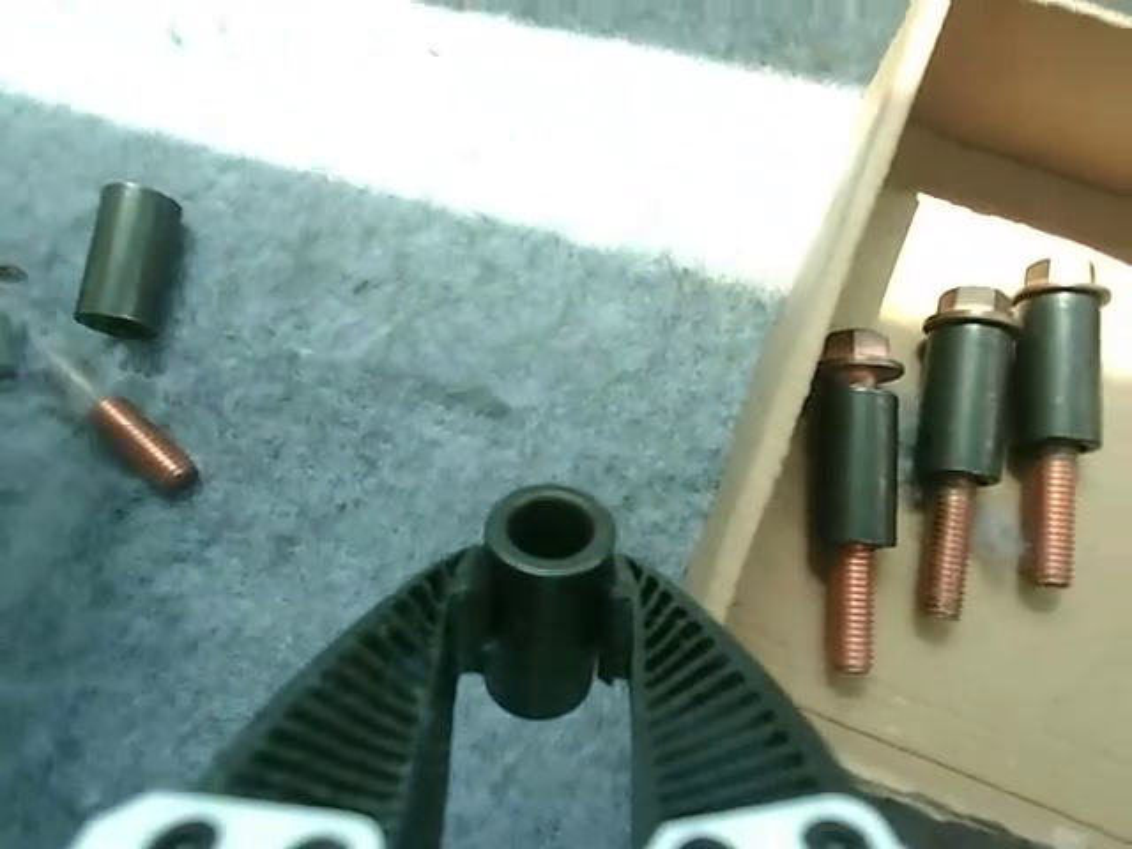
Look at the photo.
From the camera, how far is the copper bolt located at [151, 451]?
about 18.7 cm
How long is the copper bolt located at [151, 451] in reality?
about 2.8 cm
From this vantage point, how far off is the cardboard box?
about 20.6 cm
